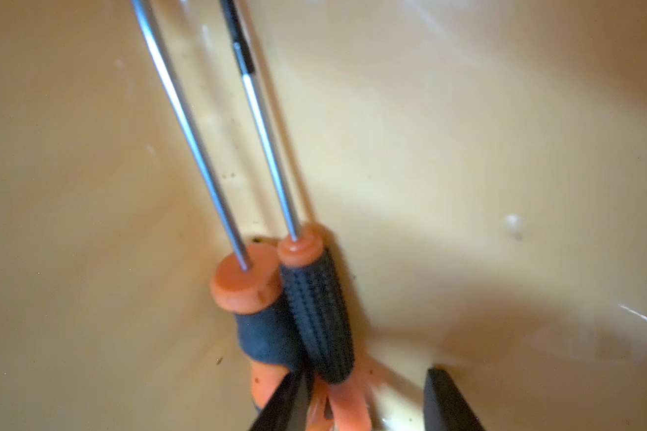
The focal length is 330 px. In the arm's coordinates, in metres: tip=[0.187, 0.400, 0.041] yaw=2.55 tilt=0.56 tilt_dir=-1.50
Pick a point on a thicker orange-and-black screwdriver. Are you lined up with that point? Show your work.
Thicker orange-and-black screwdriver: at (253, 291)
Spot straight below the gripper: (377, 376)
Error right in the image: about -0.027 m
Error up in the image: about 0.029 m
Image right, in the arm's axes = (cos(yaw), sin(yaw)) = (cos(2.55), sin(2.55)) = (-0.830, 0.558)
Image up, in the arm's axes = (-sin(yaw), cos(yaw)) = (-0.558, -0.830)
Move = error right * image right + error up * image up = -0.027 * (-0.830, 0.558) + 0.029 * (-0.558, -0.830) = (0.006, -0.039) m
New position = tip + move = (0.187, 0.400) + (0.006, -0.039) = (0.193, 0.361) m
Distance to move = sqrt(0.006^2 + (-0.039)^2) = 0.039 m
Lined up (within 0.02 m)? 0.039 >= 0.02, so no
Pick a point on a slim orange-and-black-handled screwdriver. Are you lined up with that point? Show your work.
Slim orange-and-black-handled screwdriver: at (317, 313)
Spot straight below the gripper: (377, 376)
Error right in the image: about -0.011 m
Error up in the image: about 0.024 m
Image right, in the arm's axes = (cos(yaw), sin(yaw)) = (cos(2.55), sin(2.55)) = (-0.830, 0.558)
Image up, in the arm's axes = (-sin(yaw), cos(yaw)) = (-0.558, -0.830)
Move = error right * image right + error up * image up = -0.011 * (-0.830, 0.558) + 0.024 * (-0.558, -0.830) = (-0.004, -0.026) m
New position = tip + move = (0.187, 0.400) + (-0.004, -0.026) = (0.183, 0.374) m
Distance to move = sqrt((-0.004)^2 + (-0.026)^2) = 0.026 m
Lined up (within 0.02 m)? 0.026 >= 0.02, so no
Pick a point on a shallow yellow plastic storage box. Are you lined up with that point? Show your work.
Shallow yellow plastic storage box: at (566, 118)
Spot straight below the gripper: (377, 376)
Error right in the image: about 0.044 m
Error up in the image: about 0.066 m
Image right, in the arm's axes = (cos(yaw), sin(yaw)) = (cos(2.55), sin(2.55)) = (-0.830, 0.558)
Image up, in the arm's axes = (-sin(yaw), cos(yaw)) = (-0.558, -0.830)
Move = error right * image right + error up * image up = 0.044 * (-0.830, 0.558) + 0.066 * (-0.558, -0.830) = (-0.073, -0.030) m
New position = tip + move = (0.187, 0.400) + (-0.073, -0.030) = (0.114, 0.370) m
Distance to move = sqrt((-0.073)^2 + (-0.030)^2) = 0.079 m
Lined up (within 0.02 m)? 0.079 >= 0.02, so no
